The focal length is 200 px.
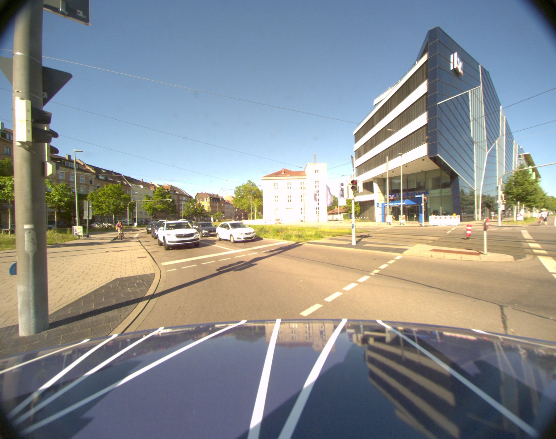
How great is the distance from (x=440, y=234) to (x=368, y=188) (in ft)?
90.7

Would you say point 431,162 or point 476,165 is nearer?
point 431,162

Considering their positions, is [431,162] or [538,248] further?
[431,162]

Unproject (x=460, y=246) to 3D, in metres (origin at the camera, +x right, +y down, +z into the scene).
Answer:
(8.21, 1.12, 8.84)

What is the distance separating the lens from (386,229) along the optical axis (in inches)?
826

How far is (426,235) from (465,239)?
294cm

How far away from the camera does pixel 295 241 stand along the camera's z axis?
12.3 meters

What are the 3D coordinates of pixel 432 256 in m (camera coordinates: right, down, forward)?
(5.33, 1.20, 6.79)

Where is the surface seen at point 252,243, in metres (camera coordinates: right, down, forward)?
(-1.80, 1.46, 13.13)

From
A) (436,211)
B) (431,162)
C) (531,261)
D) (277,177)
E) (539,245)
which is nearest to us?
(531,261)

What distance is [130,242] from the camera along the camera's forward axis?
16.1 metres

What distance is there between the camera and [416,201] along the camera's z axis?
30595mm

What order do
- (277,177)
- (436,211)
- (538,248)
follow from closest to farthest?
(538,248) < (436,211) < (277,177)

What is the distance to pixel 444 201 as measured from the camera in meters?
33.3

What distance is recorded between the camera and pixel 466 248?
8.33 metres

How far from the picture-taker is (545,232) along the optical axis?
13068mm

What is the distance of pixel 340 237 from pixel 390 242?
11.7 ft

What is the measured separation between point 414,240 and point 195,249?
12.9 m

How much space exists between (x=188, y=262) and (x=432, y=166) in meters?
34.8

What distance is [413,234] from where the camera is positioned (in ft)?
49.8

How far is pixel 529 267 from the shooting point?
5324 millimetres

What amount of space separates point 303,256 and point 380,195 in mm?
33795
